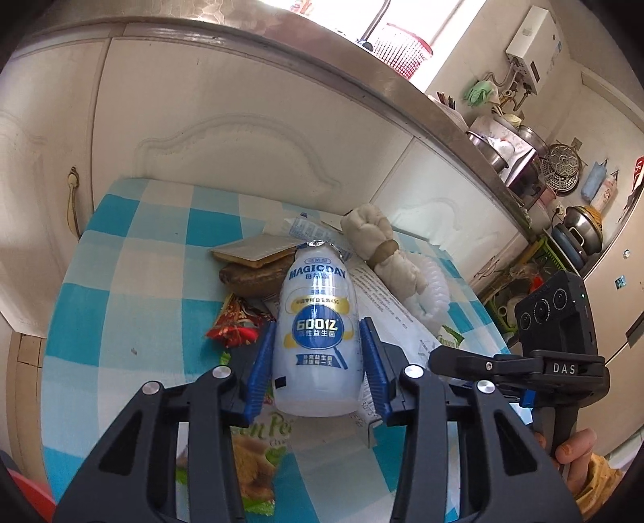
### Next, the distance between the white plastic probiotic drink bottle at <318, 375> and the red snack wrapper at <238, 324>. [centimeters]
8

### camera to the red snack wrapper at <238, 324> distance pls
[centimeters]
15

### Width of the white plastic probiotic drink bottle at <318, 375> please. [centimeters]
4

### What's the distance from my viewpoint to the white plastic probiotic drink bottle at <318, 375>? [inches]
4

